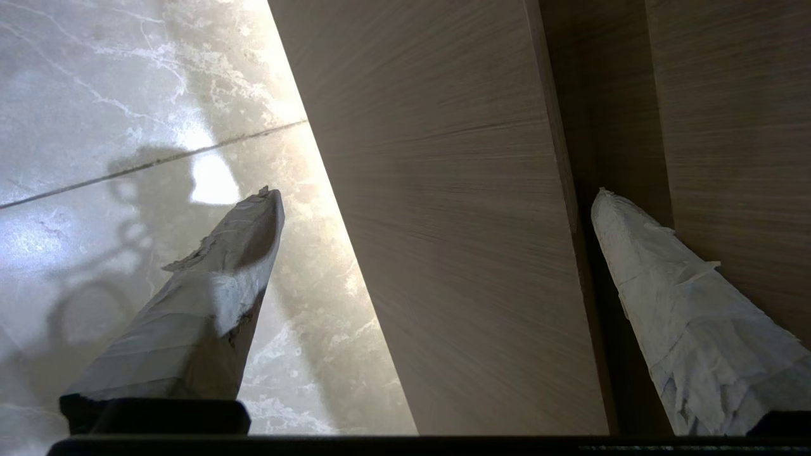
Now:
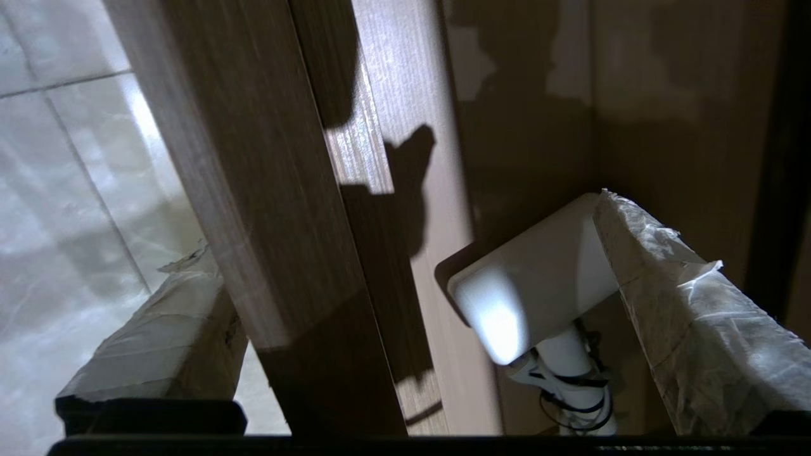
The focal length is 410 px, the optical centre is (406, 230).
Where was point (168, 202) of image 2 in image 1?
[35, 343]
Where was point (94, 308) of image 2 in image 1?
out of view
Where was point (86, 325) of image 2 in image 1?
out of view
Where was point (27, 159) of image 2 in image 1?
out of view
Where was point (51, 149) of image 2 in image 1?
out of view
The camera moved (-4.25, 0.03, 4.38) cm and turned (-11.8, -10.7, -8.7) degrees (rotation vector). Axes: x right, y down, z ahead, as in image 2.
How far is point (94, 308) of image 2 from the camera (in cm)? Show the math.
Same point in image 1: out of view, so can't triangulate
Depth: about 50.4 cm
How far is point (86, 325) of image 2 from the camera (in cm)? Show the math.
Same point in image 1: out of view, so can't triangulate
Depth: about 50.8 cm
